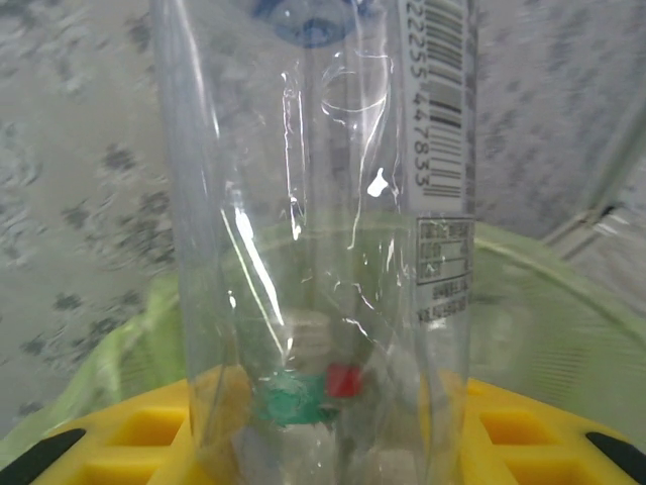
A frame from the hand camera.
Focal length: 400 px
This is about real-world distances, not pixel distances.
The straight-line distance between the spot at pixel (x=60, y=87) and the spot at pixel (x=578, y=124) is 0.485 meters.
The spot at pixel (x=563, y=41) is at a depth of 0.323 meters.
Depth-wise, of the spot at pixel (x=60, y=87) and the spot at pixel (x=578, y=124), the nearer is the spot at pixel (x=60, y=87).
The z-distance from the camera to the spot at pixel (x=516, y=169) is 0.417 meters.
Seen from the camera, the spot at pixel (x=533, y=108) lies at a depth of 0.360 meters.
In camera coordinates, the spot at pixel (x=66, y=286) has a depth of 0.203 meters.
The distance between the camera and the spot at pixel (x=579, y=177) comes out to 0.543 meters.
